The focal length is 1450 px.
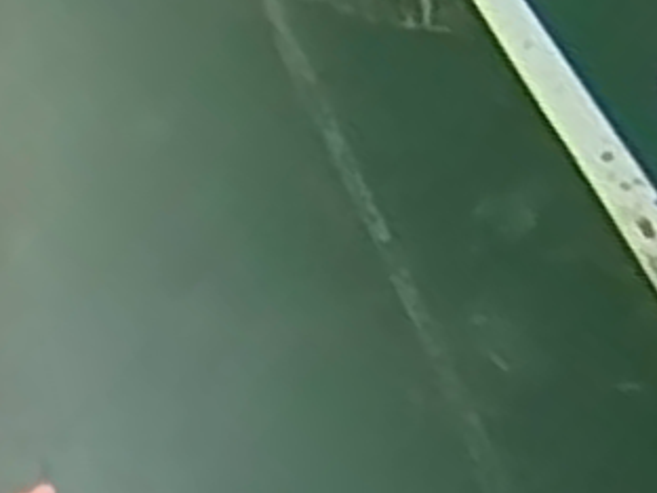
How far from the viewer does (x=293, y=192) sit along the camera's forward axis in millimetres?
806

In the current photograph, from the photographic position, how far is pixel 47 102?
0.838m

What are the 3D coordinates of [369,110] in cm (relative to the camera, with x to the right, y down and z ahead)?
(2.4, -8.1, 87.4)

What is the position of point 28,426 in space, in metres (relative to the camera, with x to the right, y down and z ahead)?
(-0.134, 0.081, 0.638)

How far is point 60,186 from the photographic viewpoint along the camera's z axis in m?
0.783

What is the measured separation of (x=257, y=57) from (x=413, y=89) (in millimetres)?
98

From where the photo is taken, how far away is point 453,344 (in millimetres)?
729

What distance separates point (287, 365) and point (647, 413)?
175 millimetres

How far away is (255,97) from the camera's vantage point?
0.870 m

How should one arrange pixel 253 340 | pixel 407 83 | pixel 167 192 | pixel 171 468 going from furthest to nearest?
pixel 407 83, pixel 167 192, pixel 253 340, pixel 171 468

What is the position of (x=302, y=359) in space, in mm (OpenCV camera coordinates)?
(-13, 55, 705)

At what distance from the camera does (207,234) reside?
0.770 metres

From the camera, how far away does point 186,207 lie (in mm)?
788

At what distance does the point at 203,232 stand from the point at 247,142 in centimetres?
8.7

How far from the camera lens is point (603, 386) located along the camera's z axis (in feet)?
2.392

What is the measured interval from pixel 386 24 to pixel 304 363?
0.340 metres

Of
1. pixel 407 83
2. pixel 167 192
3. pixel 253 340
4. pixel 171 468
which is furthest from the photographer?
pixel 407 83

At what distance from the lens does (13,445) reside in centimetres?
62.6

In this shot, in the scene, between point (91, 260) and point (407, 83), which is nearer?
point (91, 260)

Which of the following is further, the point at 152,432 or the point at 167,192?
the point at 167,192

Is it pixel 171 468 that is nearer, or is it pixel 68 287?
pixel 171 468

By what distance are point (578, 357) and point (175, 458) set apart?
220 mm

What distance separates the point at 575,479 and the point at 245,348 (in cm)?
16.5
